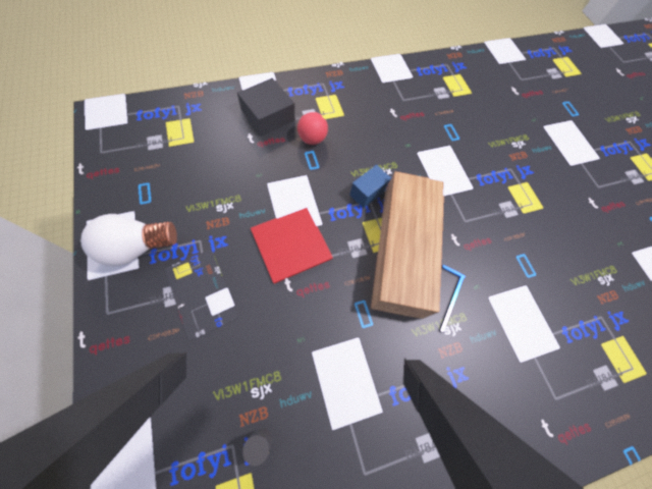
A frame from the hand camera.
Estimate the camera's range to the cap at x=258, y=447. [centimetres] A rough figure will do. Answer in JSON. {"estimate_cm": 25}
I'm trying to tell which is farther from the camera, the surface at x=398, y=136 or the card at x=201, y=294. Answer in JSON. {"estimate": "surface at x=398, y=136"}
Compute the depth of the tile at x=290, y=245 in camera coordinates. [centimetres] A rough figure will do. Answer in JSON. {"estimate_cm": 35}
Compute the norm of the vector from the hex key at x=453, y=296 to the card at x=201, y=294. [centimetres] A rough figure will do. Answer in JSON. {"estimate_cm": 28}
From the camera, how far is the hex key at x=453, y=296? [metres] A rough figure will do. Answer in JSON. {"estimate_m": 0.34}
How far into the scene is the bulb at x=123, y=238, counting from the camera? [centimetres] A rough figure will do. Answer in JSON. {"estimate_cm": 30}
